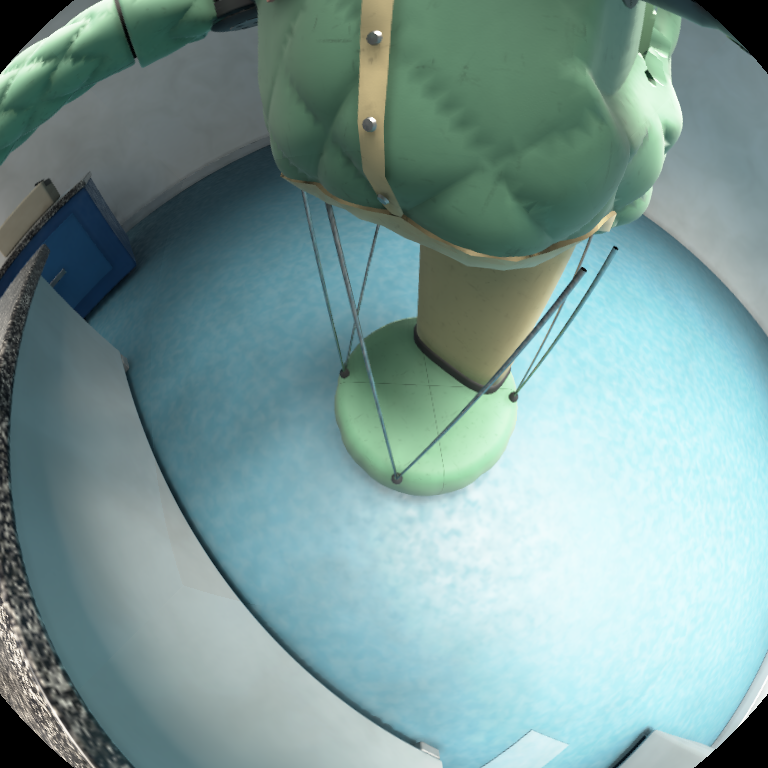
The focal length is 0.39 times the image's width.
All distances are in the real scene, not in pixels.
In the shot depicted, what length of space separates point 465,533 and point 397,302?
35.22 inches

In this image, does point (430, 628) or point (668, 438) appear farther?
point (668, 438)

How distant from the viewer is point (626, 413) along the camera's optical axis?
903 mm

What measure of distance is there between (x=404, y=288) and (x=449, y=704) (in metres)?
1.565

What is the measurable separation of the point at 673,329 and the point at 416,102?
1.877 m

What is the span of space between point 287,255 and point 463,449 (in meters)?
1.284

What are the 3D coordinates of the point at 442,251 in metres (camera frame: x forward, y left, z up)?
(0.195, -0.042, 0.095)

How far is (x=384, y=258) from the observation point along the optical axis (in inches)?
51.99

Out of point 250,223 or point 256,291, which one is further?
point 250,223

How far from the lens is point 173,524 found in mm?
669

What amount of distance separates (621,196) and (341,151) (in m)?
0.246

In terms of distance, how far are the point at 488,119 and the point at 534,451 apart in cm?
96.8

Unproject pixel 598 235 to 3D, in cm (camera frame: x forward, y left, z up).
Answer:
(142.8, -141.1, 97.7)

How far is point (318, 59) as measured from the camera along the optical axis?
0.095 meters

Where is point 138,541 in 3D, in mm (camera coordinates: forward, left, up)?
(472, 593, -380)

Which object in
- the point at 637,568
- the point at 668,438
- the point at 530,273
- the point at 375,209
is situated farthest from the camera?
the point at 668,438

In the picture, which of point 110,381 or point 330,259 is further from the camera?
point 330,259

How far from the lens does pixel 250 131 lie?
7.379ft

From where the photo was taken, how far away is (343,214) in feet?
5.042

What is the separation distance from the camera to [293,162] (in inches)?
7.80

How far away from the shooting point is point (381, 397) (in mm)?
760

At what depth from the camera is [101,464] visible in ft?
1.727

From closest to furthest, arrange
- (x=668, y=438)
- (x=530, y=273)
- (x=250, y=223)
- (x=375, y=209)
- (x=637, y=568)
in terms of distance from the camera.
(x=375, y=209) < (x=530, y=273) < (x=637, y=568) < (x=668, y=438) < (x=250, y=223)
